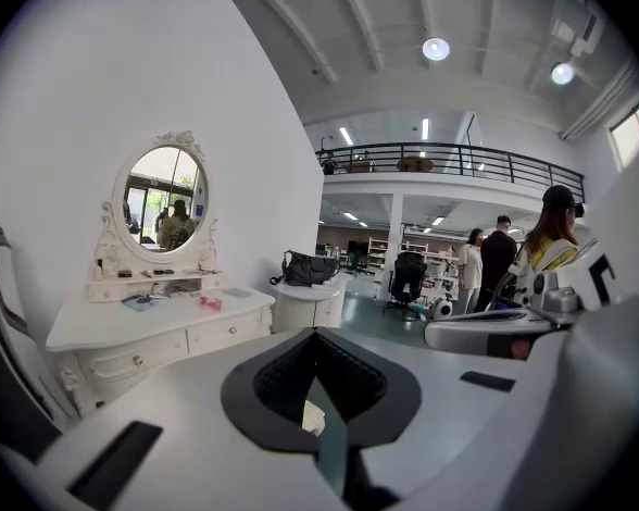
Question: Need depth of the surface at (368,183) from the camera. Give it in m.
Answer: 3.39 m

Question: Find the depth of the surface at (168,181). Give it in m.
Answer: 0.61 m

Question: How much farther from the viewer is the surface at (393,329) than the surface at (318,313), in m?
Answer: 1.07 m

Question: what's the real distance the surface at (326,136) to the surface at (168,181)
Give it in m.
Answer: 5.96 m

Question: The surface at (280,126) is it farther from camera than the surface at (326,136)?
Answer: No

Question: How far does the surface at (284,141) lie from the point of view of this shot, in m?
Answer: 1.28 m

